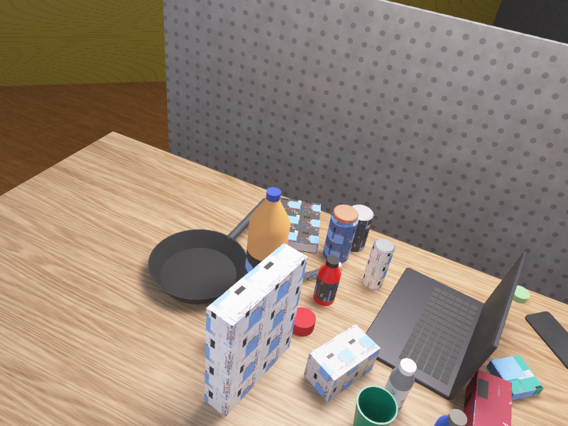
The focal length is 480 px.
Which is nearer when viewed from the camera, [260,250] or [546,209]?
[260,250]

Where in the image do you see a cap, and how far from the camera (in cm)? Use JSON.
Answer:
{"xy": [521, 295], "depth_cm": 123.6}

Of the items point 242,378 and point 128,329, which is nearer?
point 242,378

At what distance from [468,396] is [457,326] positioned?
0.19 m

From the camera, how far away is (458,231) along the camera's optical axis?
1.65m

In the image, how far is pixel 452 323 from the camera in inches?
44.92

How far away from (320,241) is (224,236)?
10.76 inches

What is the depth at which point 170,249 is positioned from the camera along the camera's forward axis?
3.992ft

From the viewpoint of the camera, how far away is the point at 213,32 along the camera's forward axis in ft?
5.43

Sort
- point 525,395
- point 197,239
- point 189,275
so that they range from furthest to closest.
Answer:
point 197,239, point 189,275, point 525,395

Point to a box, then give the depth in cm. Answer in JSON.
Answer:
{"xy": [251, 327], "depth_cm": 80.9}

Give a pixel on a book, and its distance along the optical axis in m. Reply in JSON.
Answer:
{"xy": [303, 224], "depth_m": 1.337}

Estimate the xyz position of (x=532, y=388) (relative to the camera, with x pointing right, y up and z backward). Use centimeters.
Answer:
(52.6, -37.0, -100.9)

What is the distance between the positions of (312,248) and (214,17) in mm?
890

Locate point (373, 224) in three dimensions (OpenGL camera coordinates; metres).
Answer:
(0.334, -0.041, -1.792)

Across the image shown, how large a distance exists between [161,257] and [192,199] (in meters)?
0.27

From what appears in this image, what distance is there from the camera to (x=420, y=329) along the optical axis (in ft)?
3.66

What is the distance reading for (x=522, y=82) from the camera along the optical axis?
51.86 inches

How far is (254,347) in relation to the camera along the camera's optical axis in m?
0.87

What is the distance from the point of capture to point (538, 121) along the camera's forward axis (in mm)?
1352
